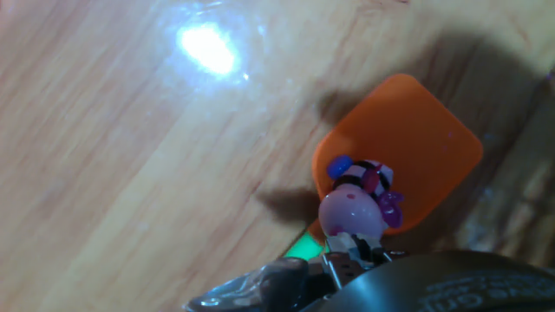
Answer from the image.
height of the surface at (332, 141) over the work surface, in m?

About 0.024 m

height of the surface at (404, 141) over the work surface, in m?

About 0.033 m

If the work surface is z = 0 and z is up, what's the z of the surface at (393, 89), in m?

About 0.037 m

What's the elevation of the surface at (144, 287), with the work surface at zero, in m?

About 0.000 m

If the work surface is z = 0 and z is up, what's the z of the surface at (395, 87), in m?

About 0.037 m

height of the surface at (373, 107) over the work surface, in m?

About 0.032 m

